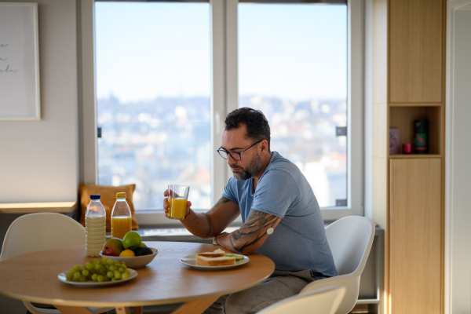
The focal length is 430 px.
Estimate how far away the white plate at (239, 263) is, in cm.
159.5
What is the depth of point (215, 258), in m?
1.58
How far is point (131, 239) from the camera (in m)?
1.58
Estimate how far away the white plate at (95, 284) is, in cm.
134.6
